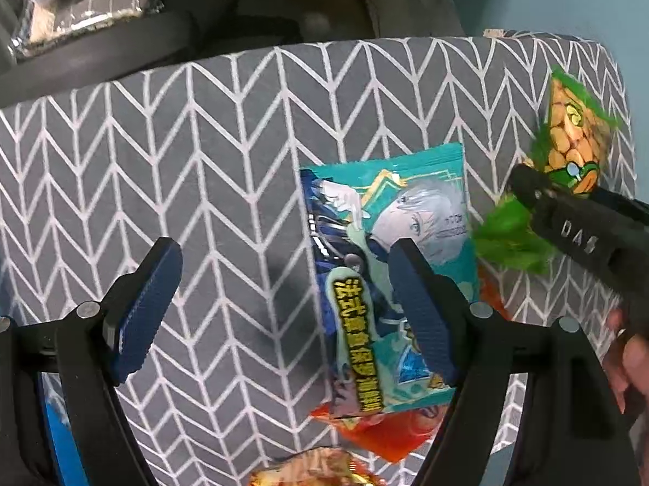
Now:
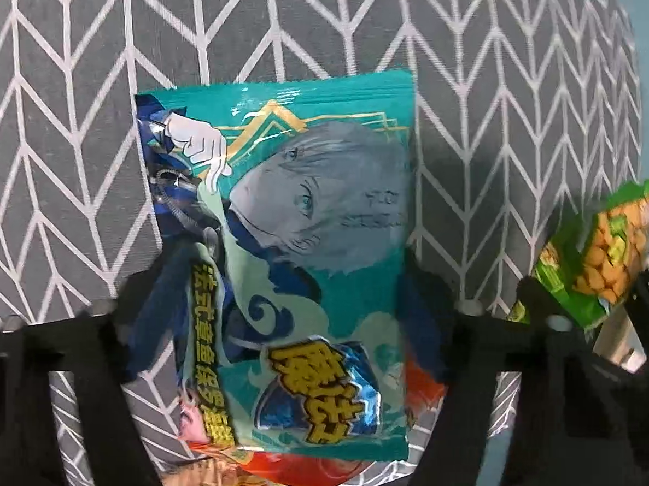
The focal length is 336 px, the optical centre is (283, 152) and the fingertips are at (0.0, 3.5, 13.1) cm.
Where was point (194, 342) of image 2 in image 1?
[345, 335]
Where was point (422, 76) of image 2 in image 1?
[468, 150]
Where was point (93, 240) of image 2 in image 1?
[261, 269]
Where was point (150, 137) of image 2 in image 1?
[311, 195]
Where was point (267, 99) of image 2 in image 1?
[380, 169]
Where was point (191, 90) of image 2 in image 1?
[334, 166]
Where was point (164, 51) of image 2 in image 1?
[315, 141]
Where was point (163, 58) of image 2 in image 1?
[315, 145]
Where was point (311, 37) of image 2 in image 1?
[403, 132]
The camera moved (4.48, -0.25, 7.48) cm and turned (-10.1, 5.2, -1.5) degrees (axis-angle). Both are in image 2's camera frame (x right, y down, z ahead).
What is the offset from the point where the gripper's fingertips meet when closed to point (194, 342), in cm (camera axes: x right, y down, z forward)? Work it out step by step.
In image 1: (345, 335)
Lens distortion: too large to triangulate
Depth ≈ 9.5 cm
Right of the camera ≈ -2.9 cm
Down from the camera ≈ 6.3 cm
Offset = (right, down, depth) − fingertips = (-2.9, 6.3, 9.5) − (0.0, 3.5, 13.1) = (-2.9, 2.8, -3.6) cm
Between the fingers? maybe
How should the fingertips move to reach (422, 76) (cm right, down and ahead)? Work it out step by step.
In image 1: (468, 150)
Lens distortion: too large to triangulate
Depth ≈ 12.6 cm
Right of the camera ≈ 5.7 cm
Down from the camera ≈ -3.1 cm
Offset = (right, down, depth) − fingertips = (5.7, -3.1, 12.6) − (0.0, 3.5, 13.1) = (5.7, -6.6, -0.5) cm
Between the fingers? no
